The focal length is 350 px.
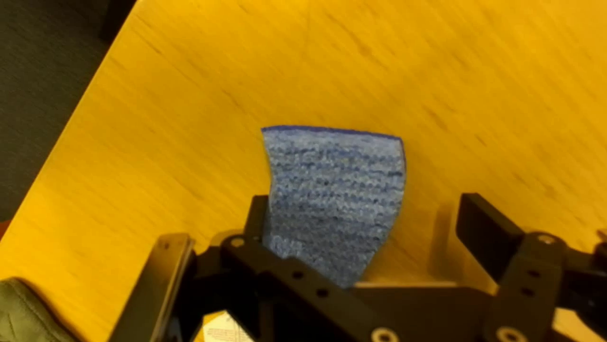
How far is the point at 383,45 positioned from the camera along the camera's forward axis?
156 millimetres

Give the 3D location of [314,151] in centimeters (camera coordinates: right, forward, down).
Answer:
(0.4, 15.5, -0.9)

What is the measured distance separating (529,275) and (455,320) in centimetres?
2.6

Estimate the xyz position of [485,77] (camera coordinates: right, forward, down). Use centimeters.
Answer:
(8.2, 15.8, -4.3)

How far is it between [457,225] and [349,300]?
102 mm

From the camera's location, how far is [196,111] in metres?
0.175

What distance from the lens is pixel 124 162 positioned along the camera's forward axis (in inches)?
7.45

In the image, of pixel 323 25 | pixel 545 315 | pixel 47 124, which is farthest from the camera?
pixel 47 124

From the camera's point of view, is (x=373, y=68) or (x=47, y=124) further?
(x=47, y=124)

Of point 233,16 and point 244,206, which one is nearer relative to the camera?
point 233,16

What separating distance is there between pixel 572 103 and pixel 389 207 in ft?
0.315

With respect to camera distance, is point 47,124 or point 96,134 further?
point 47,124

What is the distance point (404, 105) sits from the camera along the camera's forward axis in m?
0.165

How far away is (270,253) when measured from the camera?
109 mm

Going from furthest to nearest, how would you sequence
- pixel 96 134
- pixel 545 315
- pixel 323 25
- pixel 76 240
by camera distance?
1. pixel 76 240
2. pixel 96 134
3. pixel 323 25
4. pixel 545 315

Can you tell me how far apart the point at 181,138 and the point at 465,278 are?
0.175m

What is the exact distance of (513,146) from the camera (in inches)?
6.63

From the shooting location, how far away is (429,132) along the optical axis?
0.169m

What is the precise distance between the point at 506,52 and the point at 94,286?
264 millimetres

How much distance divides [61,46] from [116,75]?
102.8cm

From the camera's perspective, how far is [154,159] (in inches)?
7.36

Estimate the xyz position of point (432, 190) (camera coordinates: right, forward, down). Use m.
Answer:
(0.067, 0.180, 0.010)

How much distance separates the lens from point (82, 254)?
0.700 feet
